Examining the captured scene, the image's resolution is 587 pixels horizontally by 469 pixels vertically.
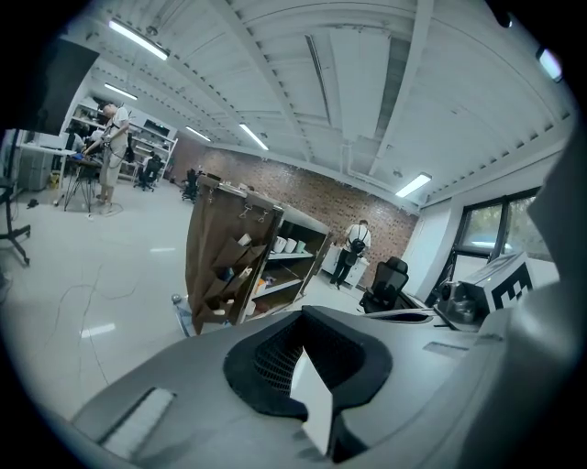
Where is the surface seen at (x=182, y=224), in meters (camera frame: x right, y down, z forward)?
(-2.154, -0.206, 2.192)

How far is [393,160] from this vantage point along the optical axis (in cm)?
215.9

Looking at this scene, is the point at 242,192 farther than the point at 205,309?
No

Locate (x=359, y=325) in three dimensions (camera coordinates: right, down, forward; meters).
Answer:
(0.036, 0.051, 0.067)

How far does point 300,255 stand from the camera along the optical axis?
3.619 feet

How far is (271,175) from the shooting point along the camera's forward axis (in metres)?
3.99

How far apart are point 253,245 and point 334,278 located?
256.1 cm

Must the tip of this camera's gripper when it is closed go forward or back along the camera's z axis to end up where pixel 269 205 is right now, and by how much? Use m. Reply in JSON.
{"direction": "forward", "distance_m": 0.477}

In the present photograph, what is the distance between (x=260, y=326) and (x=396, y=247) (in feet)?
13.50

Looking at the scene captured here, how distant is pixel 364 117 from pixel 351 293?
315.0 centimetres

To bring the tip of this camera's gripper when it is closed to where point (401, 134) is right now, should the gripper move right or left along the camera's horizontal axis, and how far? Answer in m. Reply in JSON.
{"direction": "right", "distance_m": 1.570}

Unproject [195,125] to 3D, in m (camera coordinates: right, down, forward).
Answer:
(-3.629, -4.003, 3.580)

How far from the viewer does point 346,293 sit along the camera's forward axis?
8.826ft

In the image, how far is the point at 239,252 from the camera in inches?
21.38

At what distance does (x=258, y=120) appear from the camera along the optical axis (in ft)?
9.11

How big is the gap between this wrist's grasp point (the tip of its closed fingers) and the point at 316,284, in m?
2.61

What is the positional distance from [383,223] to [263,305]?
11.486 feet

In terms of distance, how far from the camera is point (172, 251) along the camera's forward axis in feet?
4.66

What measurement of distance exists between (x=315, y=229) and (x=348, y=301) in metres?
2.02

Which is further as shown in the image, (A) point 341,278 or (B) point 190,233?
(A) point 341,278

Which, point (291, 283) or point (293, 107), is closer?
point (291, 283)

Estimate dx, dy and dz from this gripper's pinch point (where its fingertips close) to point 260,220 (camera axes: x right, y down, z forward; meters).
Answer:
(-0.167, -0.122, 0.493)

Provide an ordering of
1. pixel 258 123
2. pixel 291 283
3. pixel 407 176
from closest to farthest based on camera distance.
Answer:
pixel 291 283, pixel 407 176, pixel 258 123

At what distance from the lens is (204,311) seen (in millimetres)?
572

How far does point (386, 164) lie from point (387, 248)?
2088 mm

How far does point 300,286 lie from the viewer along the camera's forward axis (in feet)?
4.58

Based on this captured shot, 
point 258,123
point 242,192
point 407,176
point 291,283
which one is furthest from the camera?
point 258,123
